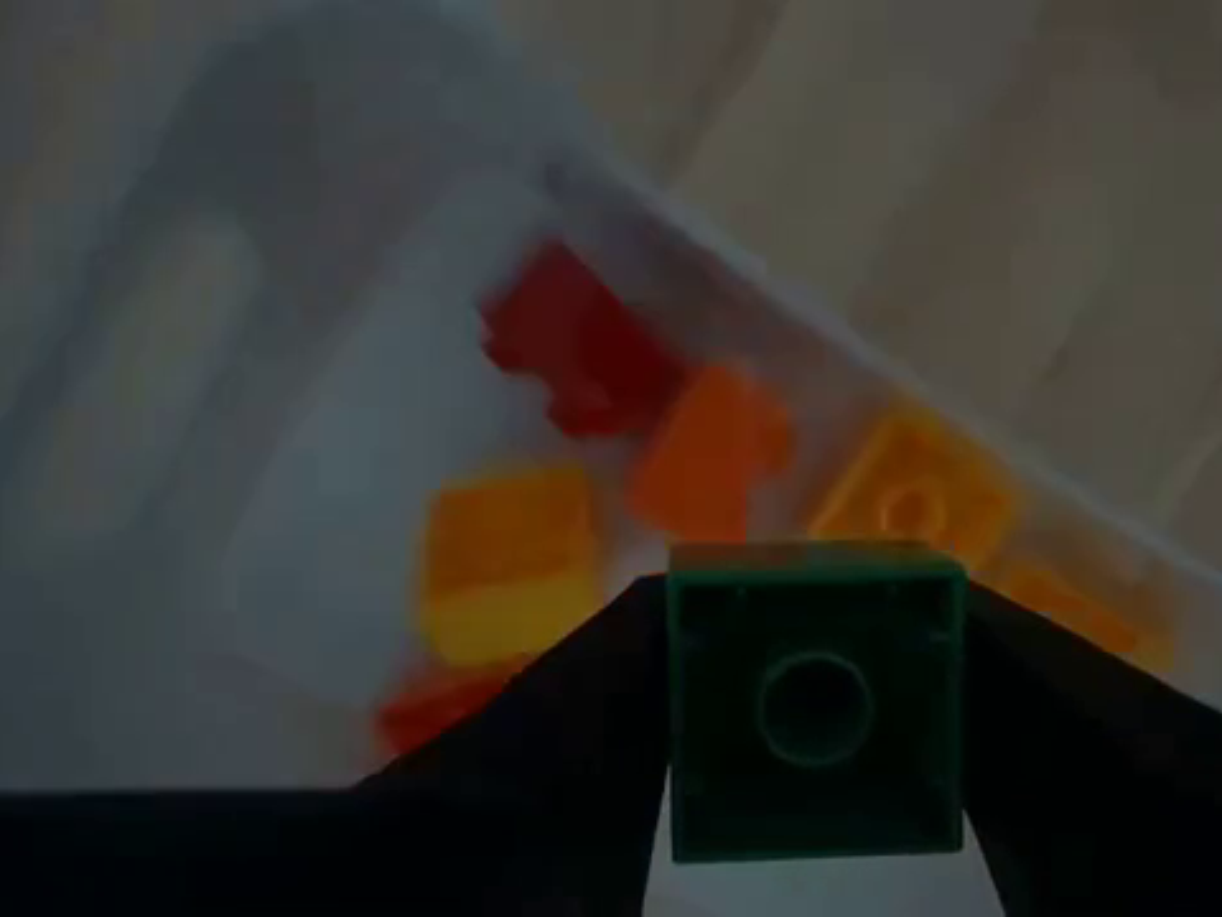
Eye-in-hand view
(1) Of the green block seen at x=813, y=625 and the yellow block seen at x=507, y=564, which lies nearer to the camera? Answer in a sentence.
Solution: Of the green block seen at x=813, y=625 and the yellow block seen at x=507, y=564, the one in front from the camera's view is the green block.
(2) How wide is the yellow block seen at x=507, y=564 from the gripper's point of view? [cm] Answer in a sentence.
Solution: The estimated width of the yellow block seen at x=507, y=564 is 3.3 centimeters.
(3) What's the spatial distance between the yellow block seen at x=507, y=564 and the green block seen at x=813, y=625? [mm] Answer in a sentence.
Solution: The real-world distance between the yellow block seen at x=507, y=564 and the green block seen at x=813, y=625 is approximately 85 millimeters.
